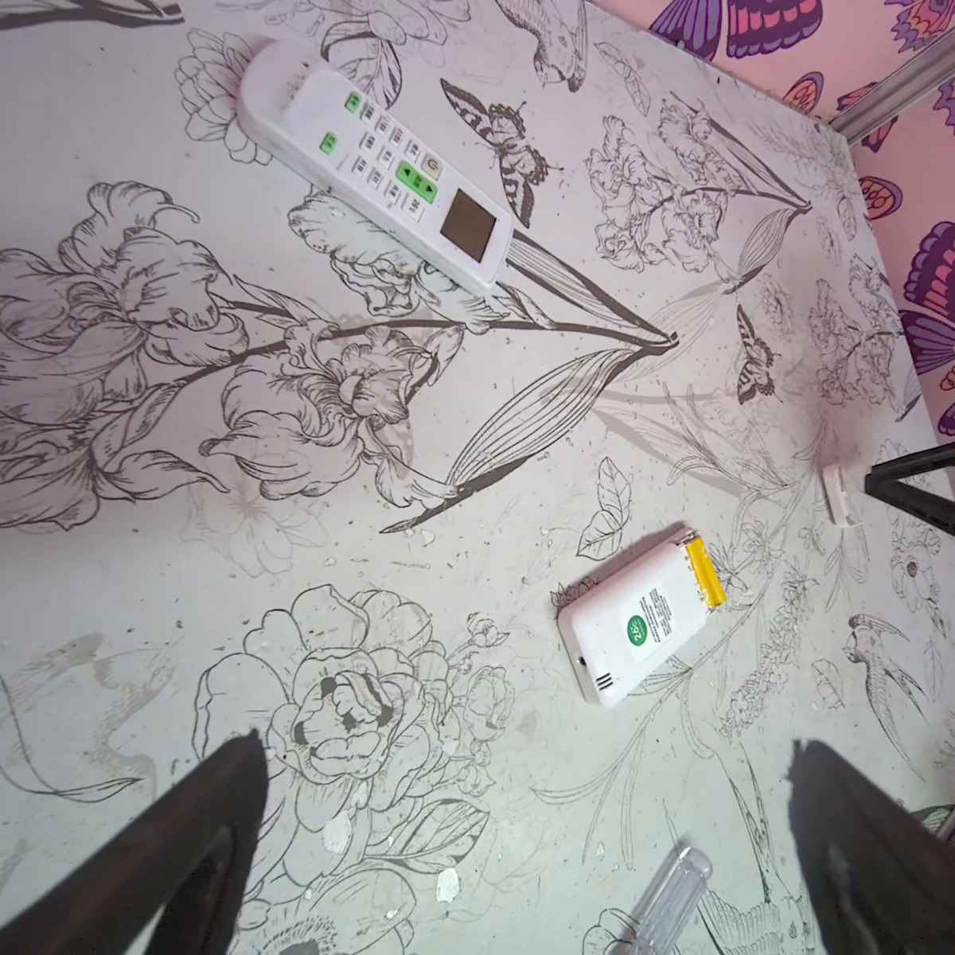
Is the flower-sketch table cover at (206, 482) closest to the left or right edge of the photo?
Left.
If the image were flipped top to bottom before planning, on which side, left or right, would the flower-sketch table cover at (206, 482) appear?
Left.
